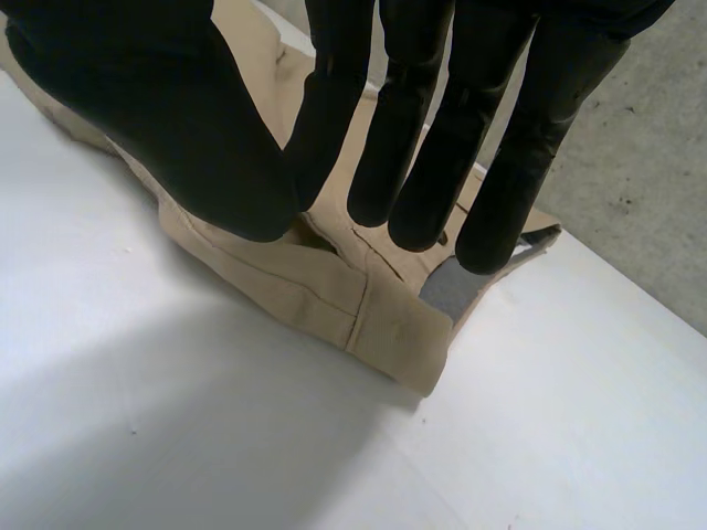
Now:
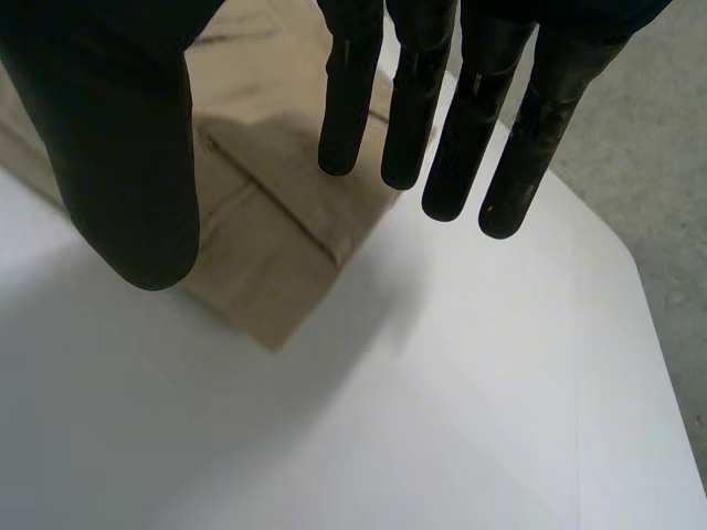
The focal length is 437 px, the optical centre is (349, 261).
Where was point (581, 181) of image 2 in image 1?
out of view
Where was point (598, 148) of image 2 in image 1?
out of view
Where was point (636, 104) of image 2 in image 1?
out of view
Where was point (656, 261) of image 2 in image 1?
out of view
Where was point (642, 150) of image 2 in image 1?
out of view
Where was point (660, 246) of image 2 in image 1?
out of view
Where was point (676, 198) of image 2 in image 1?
out of view
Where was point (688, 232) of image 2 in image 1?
out of view
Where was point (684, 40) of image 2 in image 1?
out of view
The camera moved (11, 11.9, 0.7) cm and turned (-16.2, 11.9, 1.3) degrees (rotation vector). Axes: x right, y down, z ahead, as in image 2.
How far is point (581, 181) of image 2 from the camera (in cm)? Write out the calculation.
In image 1: out of view, so can't triangulate
Depth ≈ 61.5 cm
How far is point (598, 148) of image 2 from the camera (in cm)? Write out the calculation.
In image 1: out of view, so can't triangulate
Depth ≈ 58.9 cm
